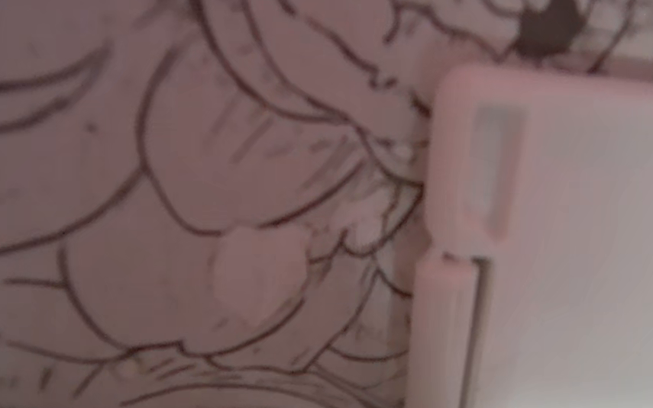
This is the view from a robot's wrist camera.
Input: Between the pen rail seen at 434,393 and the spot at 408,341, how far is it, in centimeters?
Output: Roughly 0.8 centimeters.
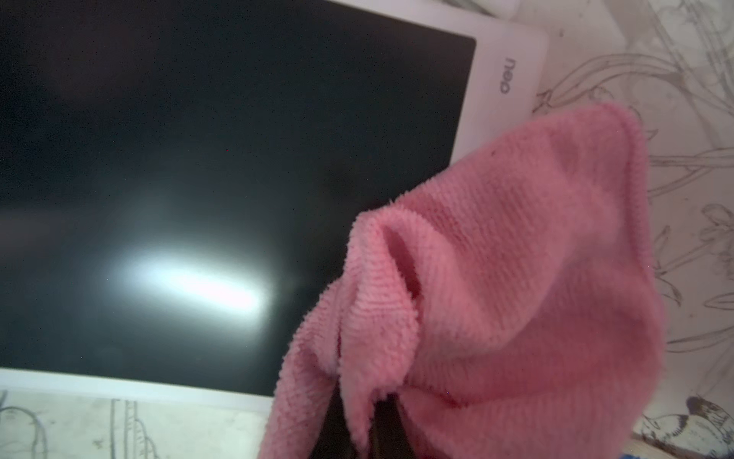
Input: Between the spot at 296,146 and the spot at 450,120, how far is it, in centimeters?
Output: Roughly 5.9 centimeters.
